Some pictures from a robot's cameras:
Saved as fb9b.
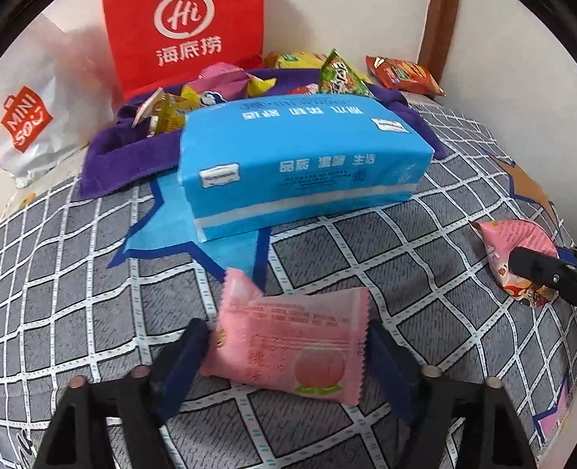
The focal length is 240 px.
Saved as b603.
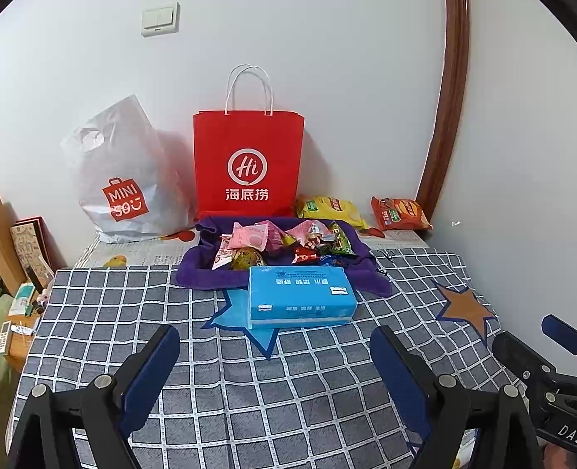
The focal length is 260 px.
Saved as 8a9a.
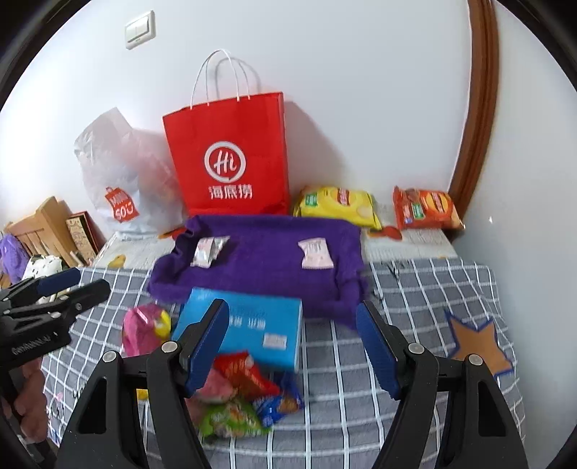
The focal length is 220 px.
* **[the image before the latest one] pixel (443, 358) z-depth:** 12 inches
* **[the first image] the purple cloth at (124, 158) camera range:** 6 inches
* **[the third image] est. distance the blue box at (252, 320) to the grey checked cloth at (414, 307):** 10 inches
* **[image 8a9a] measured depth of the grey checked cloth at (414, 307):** 12 inches
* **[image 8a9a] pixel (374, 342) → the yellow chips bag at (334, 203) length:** 16 inches
